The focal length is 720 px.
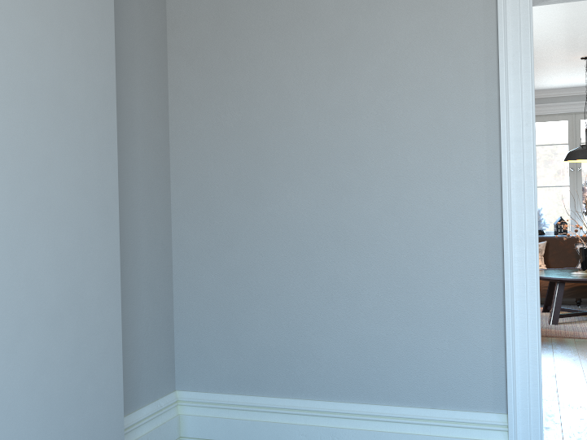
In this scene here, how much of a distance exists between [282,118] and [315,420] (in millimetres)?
1372

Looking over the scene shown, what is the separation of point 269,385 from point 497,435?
1.01 metres

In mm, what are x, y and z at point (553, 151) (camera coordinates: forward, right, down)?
(9780, 3461, -914)

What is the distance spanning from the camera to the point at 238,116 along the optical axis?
336 centimetres

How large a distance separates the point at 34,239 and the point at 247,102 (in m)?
1.50

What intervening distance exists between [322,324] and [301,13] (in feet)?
4.61

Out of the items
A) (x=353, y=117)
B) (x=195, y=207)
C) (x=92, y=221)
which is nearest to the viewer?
(x=92, y=221)

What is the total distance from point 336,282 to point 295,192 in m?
0.45

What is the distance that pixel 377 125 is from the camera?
10.4ft

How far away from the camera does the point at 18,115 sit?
203 centimetres

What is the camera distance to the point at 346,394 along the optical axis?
3.22m

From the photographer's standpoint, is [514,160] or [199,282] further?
[199,282]

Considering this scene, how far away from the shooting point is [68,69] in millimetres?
2258

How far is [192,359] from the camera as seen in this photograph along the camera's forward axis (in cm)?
346

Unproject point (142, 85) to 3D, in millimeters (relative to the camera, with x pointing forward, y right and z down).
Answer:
(3236, -686, -608)

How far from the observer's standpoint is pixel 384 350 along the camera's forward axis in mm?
3166

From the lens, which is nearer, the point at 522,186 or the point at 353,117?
the point at 522,186

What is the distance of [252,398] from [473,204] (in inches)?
52.4

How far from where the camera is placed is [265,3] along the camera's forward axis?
10.9ft

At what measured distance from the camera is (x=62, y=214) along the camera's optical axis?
221cm

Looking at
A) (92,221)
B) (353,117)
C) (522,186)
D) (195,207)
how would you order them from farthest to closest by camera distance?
(195,207)
(353,117)
(522,186)
(92,221)

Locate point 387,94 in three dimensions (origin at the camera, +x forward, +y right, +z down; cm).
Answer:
(314, 41, -54)

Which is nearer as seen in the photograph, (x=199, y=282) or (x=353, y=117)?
(x=353, y=117)
